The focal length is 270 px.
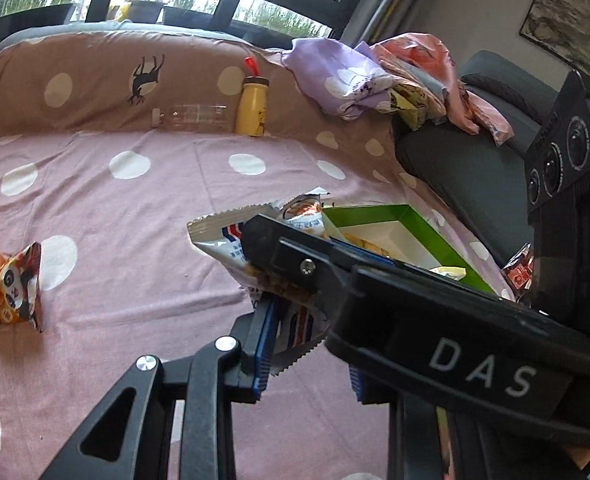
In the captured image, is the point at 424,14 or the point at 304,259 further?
the point at 424,14

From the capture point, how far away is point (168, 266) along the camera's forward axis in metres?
0.25

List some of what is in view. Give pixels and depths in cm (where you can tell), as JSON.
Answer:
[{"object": "orange panda packet", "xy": [9, 286]}, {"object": "clear plastic bottle", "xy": [191, 117]}, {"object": "yellow bottle", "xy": [253, 106], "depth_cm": 52.8}, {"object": "brown dotted bolster", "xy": [95, 88]}]

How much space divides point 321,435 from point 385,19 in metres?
1.51

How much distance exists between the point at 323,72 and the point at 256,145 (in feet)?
0.88

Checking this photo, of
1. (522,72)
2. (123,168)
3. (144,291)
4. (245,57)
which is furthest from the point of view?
(522,72)

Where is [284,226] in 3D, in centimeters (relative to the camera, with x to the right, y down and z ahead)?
(-0.4, -0.5, 9.3)

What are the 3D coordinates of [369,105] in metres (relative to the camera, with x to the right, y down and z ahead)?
(0.196, -0.359, 0.634)

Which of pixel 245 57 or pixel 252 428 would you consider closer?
pixel 252 428

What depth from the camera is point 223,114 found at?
51.7 cm

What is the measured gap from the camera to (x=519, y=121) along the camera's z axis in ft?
2.12

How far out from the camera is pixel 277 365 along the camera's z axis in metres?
0.12

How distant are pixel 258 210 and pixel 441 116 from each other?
852 mm

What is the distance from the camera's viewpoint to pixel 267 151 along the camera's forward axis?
513 mm

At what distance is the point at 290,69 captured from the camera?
55.9 cm

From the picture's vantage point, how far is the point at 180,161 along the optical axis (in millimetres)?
385

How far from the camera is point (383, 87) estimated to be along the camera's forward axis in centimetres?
60.9

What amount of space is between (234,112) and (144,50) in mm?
254
